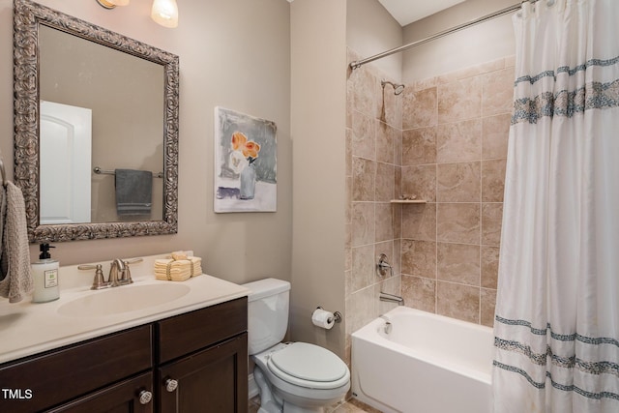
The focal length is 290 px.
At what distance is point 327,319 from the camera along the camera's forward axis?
1882 millimetres

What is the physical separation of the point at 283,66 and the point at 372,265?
1.59 m

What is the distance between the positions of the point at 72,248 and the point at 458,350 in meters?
2.43

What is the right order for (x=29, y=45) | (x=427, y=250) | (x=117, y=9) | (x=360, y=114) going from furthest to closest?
(x=427, y=250)
(x=360, y=114)
(x=117, y=9)
(x=29, y=45)

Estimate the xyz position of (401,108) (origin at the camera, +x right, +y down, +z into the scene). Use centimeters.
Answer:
(78, -83, 249)

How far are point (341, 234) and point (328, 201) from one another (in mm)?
240

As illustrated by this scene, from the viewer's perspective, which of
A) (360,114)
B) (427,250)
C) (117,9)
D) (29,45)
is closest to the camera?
(29,45)

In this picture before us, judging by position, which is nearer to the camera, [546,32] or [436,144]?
[546,32]

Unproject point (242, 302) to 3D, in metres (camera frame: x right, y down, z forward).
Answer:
(-0.29, 0.41, 1.27)

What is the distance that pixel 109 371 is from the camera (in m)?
0.89

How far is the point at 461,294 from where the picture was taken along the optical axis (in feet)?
7.23

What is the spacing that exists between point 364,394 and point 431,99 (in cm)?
221

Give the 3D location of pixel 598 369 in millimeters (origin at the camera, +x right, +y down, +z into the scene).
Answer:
(1183, 670, 1204)

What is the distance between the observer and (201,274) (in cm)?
153

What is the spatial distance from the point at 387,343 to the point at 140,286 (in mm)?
1438

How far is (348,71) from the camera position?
1.89m

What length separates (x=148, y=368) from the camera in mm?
978

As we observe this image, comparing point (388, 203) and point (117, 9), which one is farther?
point (388, 203)

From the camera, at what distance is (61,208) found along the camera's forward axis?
1.22 m

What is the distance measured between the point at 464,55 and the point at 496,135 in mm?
674

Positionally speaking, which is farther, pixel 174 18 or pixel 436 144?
pixel 436 144

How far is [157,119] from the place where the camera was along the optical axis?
149 centimetres

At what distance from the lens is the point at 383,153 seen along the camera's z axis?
225 centimetres
